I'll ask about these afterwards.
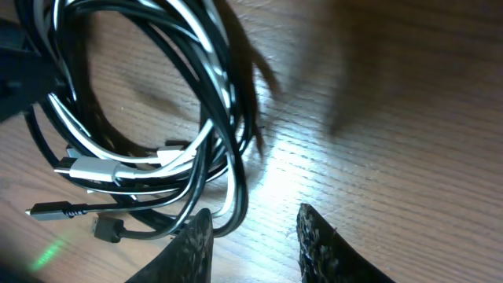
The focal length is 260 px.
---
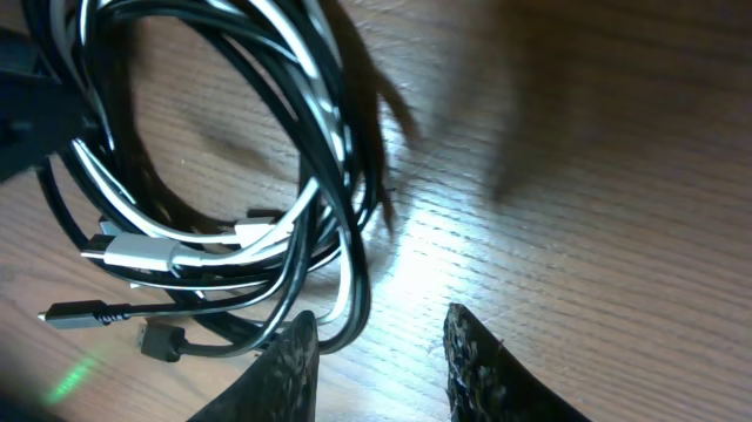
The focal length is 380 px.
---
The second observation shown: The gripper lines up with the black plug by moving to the left.
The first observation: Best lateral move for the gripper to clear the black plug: right.
